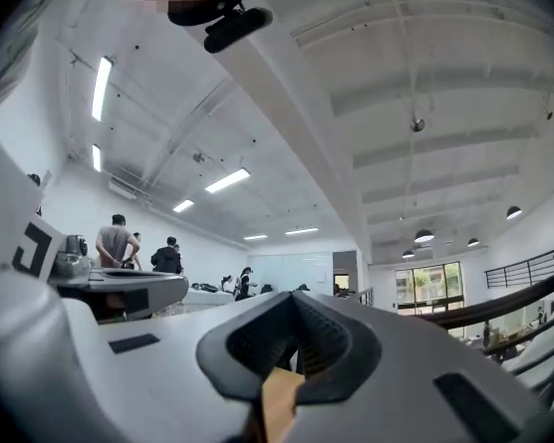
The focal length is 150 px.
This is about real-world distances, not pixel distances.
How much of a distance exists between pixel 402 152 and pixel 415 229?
4958 mm

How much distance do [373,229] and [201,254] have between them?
7475 mm

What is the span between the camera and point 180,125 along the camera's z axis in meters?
2.321

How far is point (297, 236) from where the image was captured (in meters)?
6.642

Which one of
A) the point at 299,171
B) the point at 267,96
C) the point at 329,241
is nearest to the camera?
the point at 267,96

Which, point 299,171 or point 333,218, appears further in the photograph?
point 333,218

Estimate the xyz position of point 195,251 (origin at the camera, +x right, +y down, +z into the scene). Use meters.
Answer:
(-3.439, 1.262, 5.995)

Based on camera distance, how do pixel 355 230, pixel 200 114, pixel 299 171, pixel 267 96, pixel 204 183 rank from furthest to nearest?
pixel 204 183
pixel 299 171
pixel 355 230
pixel 200 114
pixel 267 96

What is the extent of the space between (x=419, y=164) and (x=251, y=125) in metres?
4.025

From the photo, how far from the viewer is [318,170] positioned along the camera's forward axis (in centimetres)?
130.4

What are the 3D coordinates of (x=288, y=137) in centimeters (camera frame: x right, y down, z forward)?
(7.6, -61.7, 101.9)

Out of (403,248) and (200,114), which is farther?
(403,248)

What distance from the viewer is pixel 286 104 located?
784 mm

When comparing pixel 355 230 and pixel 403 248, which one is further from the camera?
pixel 403 248

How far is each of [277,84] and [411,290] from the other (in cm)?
971.8

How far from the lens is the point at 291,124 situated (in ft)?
3.015

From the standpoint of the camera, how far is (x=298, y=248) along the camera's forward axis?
6473mm

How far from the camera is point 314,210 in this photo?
17.806ft

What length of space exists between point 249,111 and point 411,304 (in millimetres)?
10302

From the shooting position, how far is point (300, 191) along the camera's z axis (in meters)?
4.467

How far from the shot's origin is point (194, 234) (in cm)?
611.3

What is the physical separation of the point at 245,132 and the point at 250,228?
17.248 ft

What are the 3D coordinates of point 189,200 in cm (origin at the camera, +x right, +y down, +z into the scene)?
(-235.4, -55.0, 379.0)
